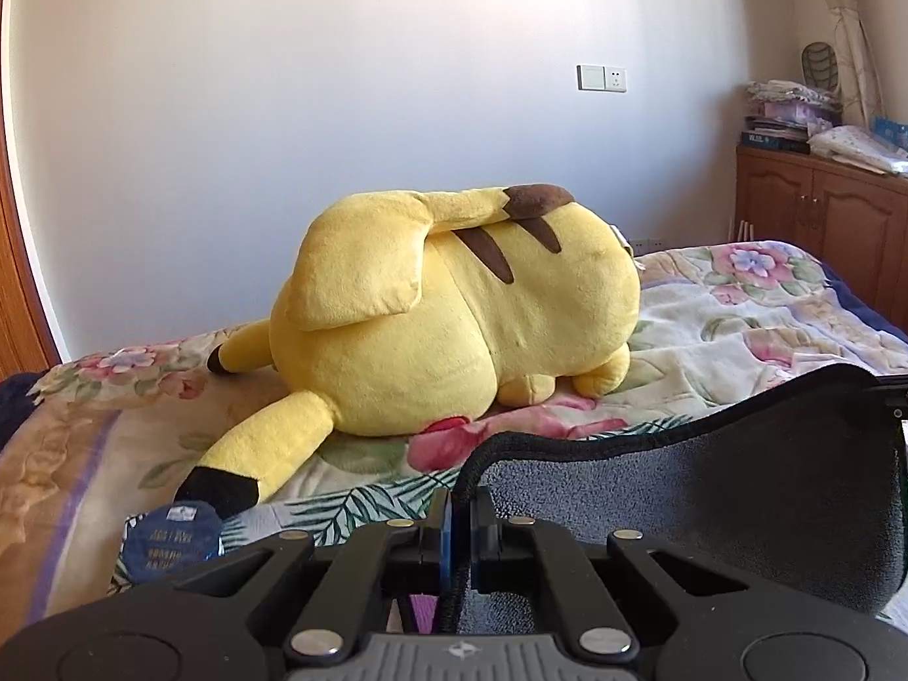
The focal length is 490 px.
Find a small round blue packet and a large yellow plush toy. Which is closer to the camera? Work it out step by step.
Small round blue packet: at (176, 542), depth ≈ 22.9 cm
Large yellow plush toy: at (461, 319), depth ≈ 42.8 cm
Depths: 22.9 < 42.8
Closer to the camera: small round blue packet
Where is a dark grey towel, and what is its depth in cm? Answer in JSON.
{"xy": [723, 496], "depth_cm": 19.2}
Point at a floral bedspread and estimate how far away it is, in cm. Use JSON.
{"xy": [756, 319], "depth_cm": 61.0}
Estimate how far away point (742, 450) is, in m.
0.20
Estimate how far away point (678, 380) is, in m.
0.49
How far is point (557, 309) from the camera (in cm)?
44.9
